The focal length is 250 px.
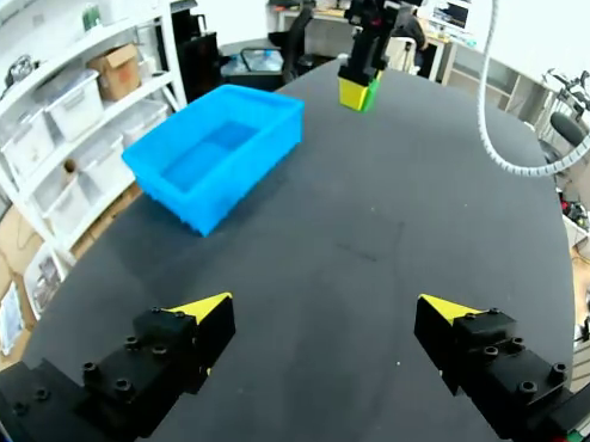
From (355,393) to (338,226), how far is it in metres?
0.185

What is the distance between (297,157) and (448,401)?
37.1 centimetres

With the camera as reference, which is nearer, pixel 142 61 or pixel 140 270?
pixel 140 270

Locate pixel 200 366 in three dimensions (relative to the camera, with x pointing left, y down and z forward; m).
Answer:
(0.035, 0.052, 0.075)

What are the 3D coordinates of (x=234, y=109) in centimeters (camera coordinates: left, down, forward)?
(11.3, -19.7, 41.2)

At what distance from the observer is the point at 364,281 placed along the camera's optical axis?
0.816 ft

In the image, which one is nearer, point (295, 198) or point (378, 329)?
point (378, 329)

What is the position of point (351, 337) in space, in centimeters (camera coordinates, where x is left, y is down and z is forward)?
(-5.0, 11.0, 21.4)

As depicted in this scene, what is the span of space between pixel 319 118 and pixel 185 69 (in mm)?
1344

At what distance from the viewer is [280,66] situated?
1.592 metres

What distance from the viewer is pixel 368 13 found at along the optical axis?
4.89 inches

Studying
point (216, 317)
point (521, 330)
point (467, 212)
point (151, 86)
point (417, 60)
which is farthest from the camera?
point (417, 60)

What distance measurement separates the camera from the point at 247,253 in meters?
0.272

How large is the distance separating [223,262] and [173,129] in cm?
22.7

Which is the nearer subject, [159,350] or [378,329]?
[159,350]

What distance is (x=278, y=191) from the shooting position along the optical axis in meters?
0.327

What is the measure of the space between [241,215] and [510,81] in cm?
310.7

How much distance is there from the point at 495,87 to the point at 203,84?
278.7 cm

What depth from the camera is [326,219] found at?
0.299 meters

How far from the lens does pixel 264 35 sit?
1986 mm

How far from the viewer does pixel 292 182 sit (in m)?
0.338

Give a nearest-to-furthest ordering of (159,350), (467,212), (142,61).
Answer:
(159,350)
(467,212)
(142,61)

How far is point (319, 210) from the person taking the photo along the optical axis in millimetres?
307
